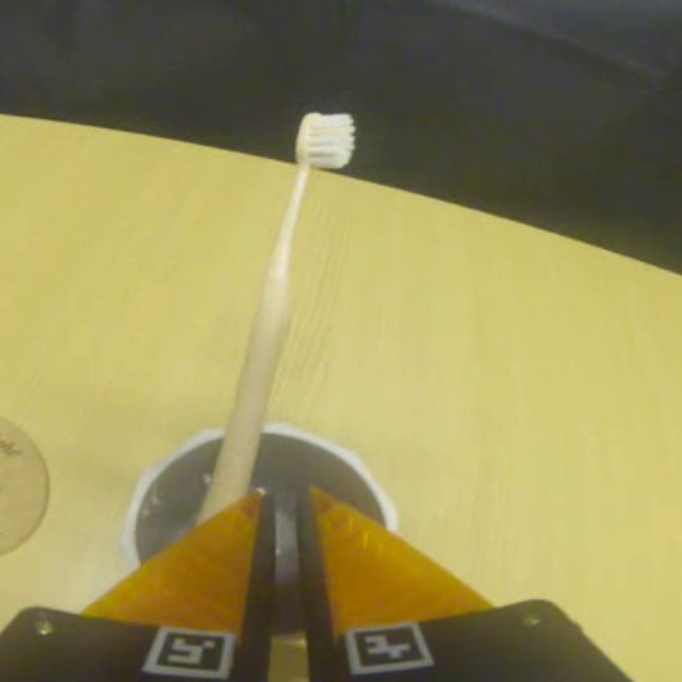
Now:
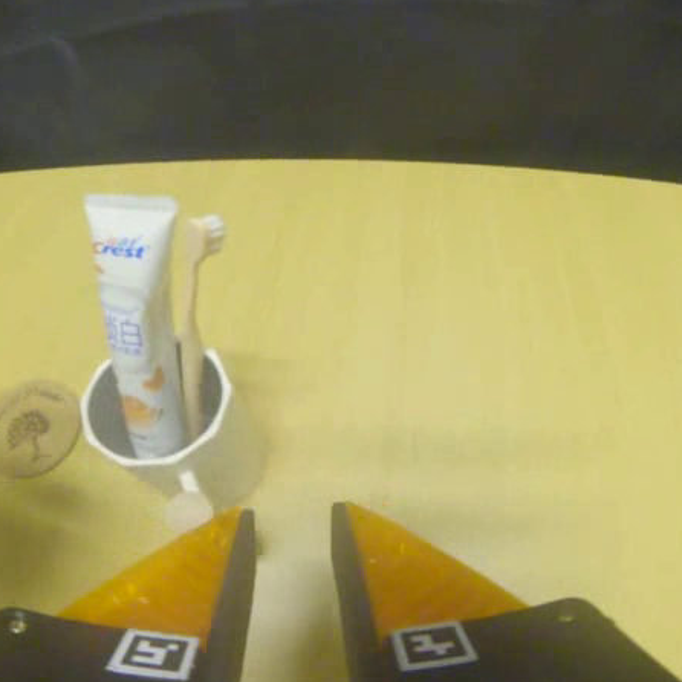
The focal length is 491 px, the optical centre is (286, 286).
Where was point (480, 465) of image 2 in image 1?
[561, 569]
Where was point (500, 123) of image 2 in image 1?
[558, 184]
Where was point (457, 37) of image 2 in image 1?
[552, 85]
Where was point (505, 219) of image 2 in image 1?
[560, 289]
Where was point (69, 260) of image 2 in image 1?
[29, 231]
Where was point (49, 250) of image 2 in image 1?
[5, 214]
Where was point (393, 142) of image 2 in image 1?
[441, 178]
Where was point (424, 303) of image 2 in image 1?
[495, 377]
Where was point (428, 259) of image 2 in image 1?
[493, 323]
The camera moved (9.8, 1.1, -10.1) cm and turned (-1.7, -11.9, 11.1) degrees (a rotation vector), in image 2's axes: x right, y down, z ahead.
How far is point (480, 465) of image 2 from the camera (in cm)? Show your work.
Match in image 1: (561, 569)
Lens distortion: too large to triangulate
Estimated depth ≈ 25.9 cm
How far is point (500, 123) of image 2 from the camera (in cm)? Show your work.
Match in image 1: (558, 184)
Lens distortion: too large to triangulate
Estimated depth ≈ 46.4 cm
